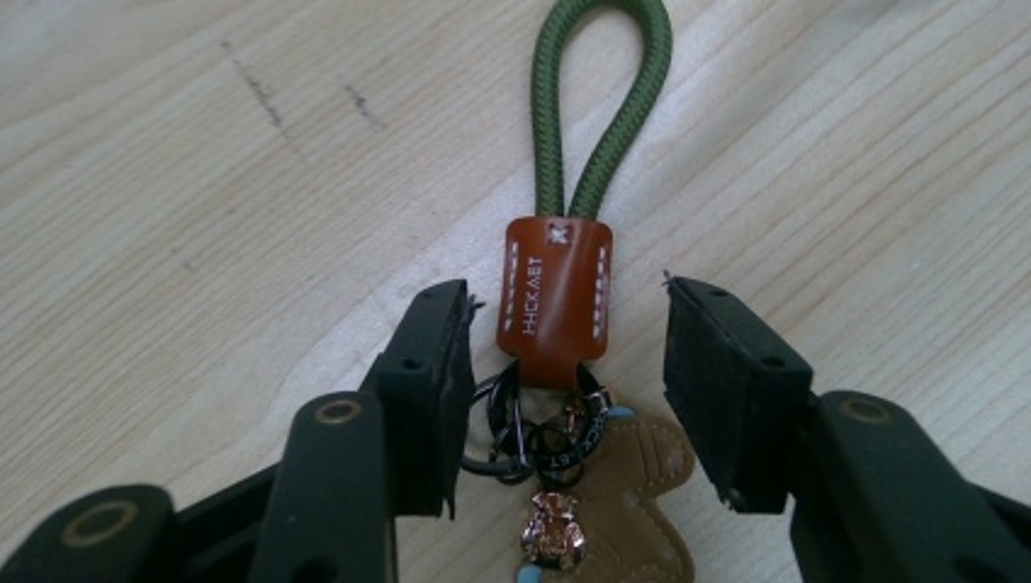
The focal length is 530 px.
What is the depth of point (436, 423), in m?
0.074
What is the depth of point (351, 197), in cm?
13.7
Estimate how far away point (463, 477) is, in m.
0.130
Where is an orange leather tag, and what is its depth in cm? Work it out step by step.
Location: (553, 317)
Edge pixels: (547, 386), (563, 217)
Size in the image = √((563 − 547)² + (386 − 217)²) = 170 px
True size ≈ 3.9 cm
Depth = focal length × true size ÷ size in the image = 530 × 3.9 ÷ 170 = 12.2 cm
